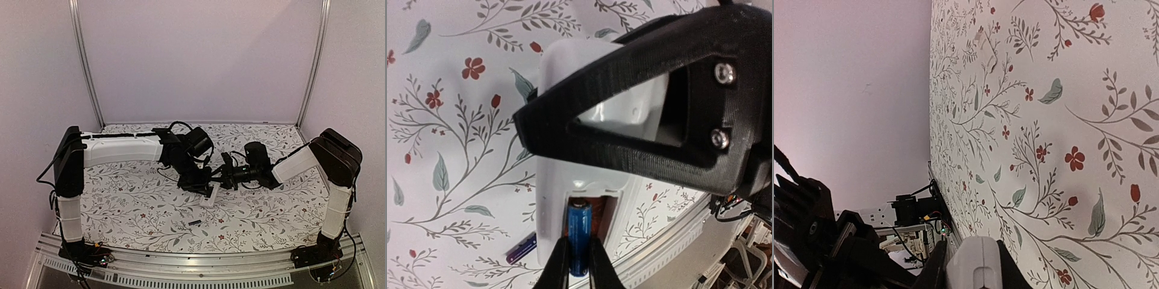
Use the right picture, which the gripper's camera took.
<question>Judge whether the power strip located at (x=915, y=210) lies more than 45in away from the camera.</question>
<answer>no</answer>
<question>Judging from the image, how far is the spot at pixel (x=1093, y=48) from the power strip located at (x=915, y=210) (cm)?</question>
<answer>about 54.9cm</answer>
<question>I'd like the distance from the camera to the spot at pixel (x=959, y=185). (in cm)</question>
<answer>about 39.0cm</answer>
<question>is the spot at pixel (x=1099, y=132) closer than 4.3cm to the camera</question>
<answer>no</answer>
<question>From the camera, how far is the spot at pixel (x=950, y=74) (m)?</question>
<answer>about 0.385m</answer>
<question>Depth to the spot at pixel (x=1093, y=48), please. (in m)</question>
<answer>about 0.096m</answer>
